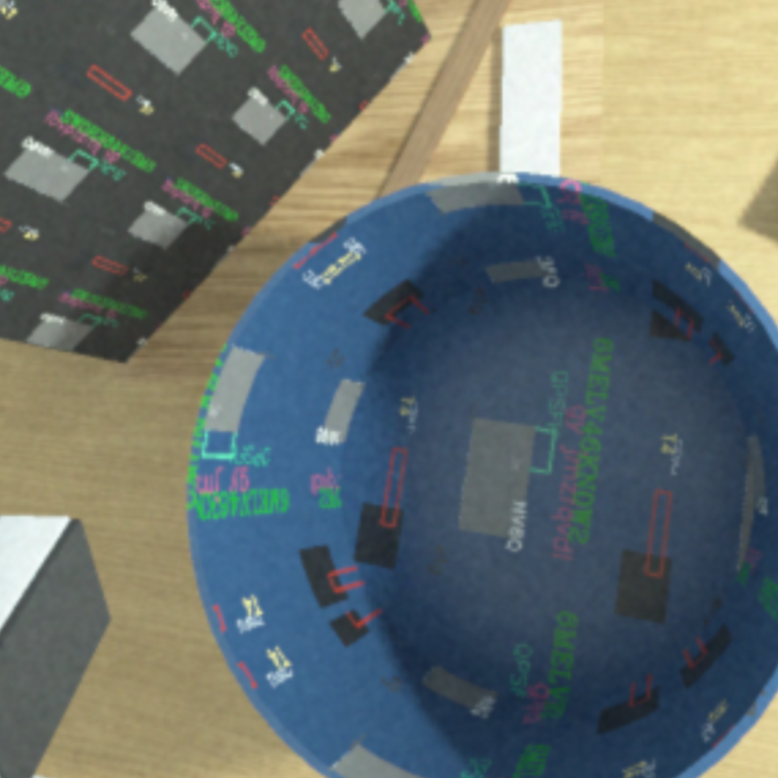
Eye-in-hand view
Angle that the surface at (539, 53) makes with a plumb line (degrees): 90 deg
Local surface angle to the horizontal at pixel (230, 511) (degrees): 90 deg
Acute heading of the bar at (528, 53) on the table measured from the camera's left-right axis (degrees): 87 deg
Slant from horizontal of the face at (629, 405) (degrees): 0 deg
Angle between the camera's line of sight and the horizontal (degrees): 70 deg
